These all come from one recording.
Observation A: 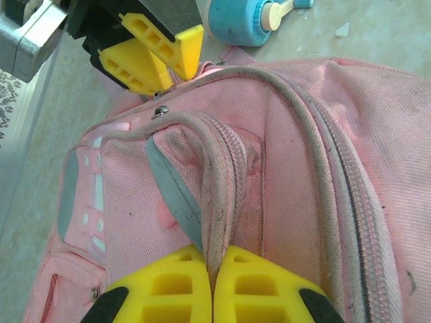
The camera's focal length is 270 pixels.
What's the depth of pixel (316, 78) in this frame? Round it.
5 inches, roughly.
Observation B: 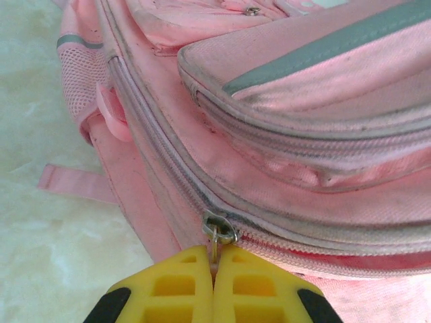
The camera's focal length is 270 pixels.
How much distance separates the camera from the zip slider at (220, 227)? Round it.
About 4 inches.
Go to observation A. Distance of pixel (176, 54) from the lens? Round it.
Maybe 7 inches.
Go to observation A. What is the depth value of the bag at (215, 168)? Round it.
I'd estimate 4 inches.
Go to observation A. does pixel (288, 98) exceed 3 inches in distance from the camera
yes
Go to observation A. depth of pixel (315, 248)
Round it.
I'd estimate 4 inches.
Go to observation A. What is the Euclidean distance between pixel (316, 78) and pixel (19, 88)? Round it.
26 inches
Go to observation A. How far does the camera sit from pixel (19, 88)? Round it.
I'd say 23 inches.
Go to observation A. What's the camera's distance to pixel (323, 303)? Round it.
I'd estimate 2 inches.
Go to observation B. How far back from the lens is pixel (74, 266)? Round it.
Pixel (74, 266) sits about 10 inches away.
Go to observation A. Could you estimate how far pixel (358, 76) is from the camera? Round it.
About 4 inches.
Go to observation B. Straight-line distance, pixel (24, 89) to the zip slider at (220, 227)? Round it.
That's roughly 12 inches.
